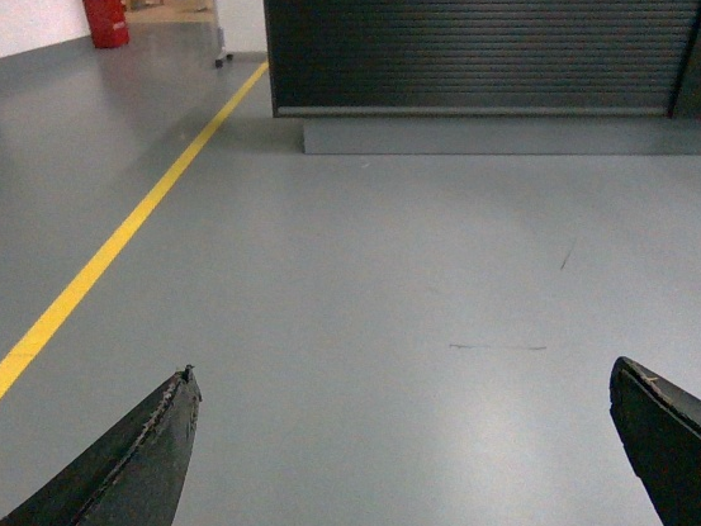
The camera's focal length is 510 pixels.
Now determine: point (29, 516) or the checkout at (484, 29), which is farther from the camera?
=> checkout at (484, 29)
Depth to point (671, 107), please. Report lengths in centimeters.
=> 167.5
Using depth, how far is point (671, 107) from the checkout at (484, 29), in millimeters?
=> 696
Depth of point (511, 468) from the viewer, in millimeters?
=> 742
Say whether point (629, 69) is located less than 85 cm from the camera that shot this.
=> no
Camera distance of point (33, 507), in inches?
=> 2.7
